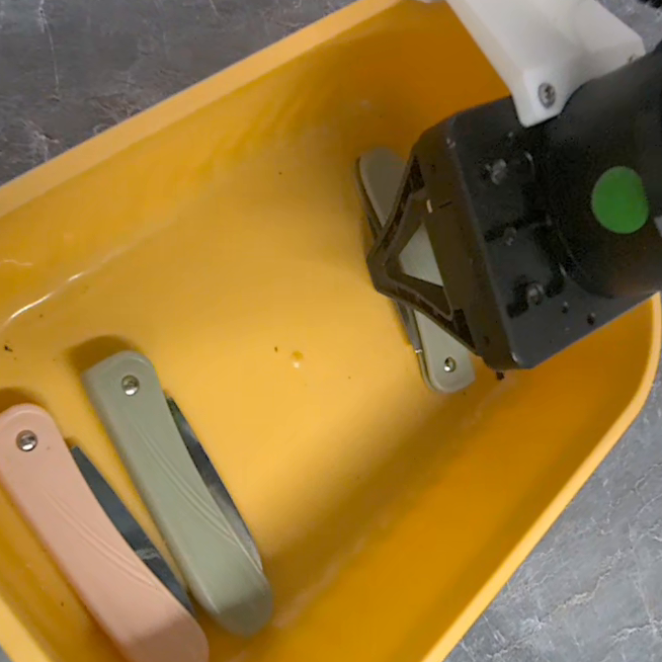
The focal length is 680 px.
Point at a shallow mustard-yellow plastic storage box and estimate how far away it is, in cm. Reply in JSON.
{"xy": [181, 242], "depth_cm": 24.0}
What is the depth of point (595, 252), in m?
0.177
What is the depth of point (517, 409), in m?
0.287
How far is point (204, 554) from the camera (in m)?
0.224
